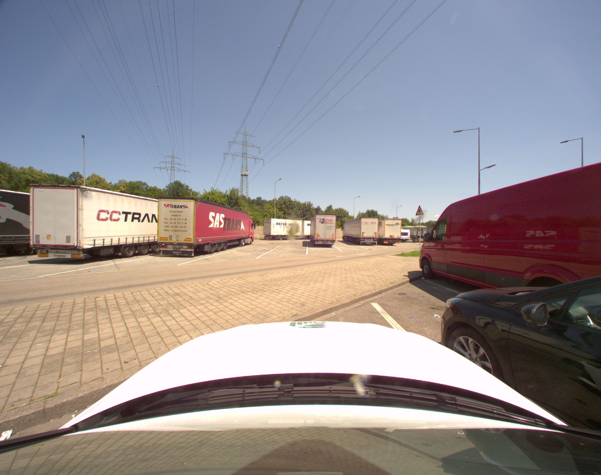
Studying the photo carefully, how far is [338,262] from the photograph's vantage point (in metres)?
11.5

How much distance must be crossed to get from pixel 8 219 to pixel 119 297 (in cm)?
1605

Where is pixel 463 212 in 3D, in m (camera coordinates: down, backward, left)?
(-0.62, -6.03, -4.26)

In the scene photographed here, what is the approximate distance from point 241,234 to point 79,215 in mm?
14685

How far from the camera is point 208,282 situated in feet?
21.7

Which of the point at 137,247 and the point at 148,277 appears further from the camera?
the point at 137,247

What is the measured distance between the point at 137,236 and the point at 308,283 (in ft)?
47.0

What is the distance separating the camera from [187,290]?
5.77 m

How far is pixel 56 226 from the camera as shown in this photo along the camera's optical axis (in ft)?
37.6

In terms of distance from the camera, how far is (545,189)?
3.82m

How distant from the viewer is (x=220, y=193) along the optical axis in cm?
4575

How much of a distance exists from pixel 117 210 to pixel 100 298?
1145cm

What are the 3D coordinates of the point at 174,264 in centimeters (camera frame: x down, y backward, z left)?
(155, -1268, 736)

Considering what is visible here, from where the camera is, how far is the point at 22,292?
247 inches

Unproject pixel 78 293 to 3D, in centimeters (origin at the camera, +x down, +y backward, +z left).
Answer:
(149, -589, 592)

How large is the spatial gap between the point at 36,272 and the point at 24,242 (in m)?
7.60

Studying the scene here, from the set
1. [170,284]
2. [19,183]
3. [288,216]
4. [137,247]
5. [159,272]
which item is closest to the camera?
[170,284]

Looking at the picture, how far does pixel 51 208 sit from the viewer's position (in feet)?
37.5

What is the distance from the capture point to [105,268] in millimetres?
10842

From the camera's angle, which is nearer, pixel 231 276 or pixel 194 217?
pixel 231 276

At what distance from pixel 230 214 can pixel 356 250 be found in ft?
43.0

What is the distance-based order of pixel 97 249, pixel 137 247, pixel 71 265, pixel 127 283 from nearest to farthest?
pixel 127 283 < pixel 71 265 < pixel 97 249 < pixel 137 247

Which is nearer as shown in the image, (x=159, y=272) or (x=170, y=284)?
(x=170, y=284)
